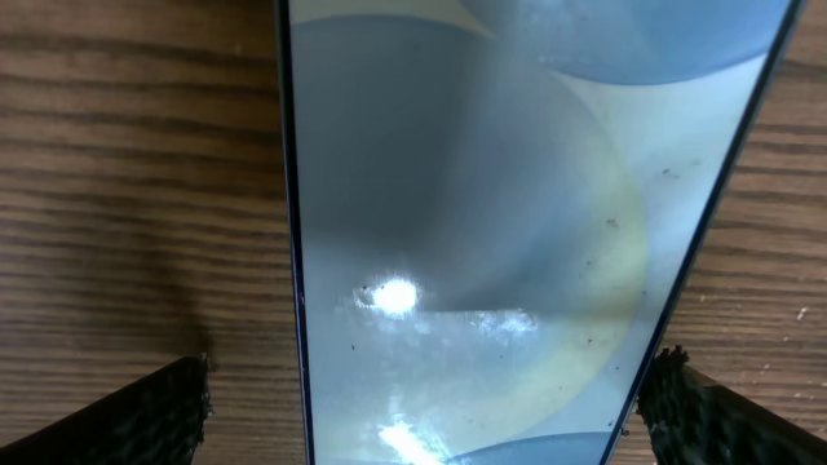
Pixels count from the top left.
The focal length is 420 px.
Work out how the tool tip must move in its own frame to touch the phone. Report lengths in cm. 1.9 cm right, then 5.6 cm up, then 0.5 cm forward
